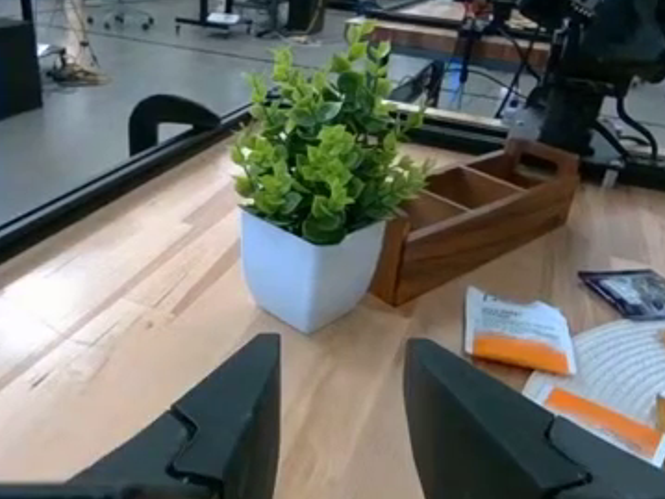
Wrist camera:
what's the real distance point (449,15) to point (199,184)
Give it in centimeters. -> approx. 162.0cm
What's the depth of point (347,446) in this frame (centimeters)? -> approx. 29.2cm
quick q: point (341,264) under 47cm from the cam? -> yep
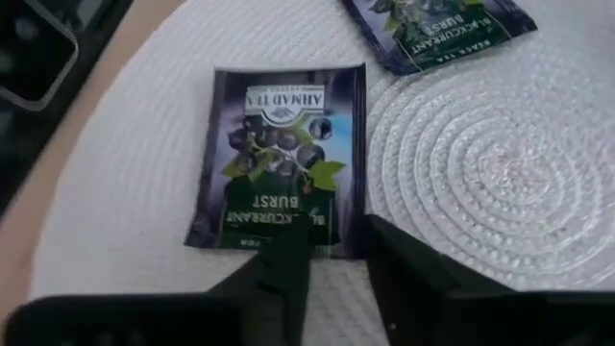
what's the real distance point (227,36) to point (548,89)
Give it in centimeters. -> approx. 11.5cm
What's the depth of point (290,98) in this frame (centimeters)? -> approx. 10.6cm
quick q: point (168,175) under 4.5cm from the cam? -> nope
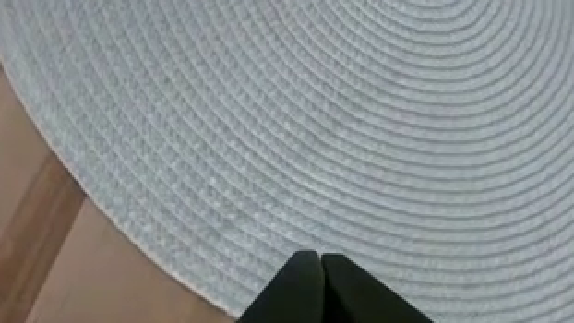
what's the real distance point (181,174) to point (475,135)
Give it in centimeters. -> approx. 13.1cm
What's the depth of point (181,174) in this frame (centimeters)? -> approx. 21.6cm
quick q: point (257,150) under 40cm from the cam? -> yep
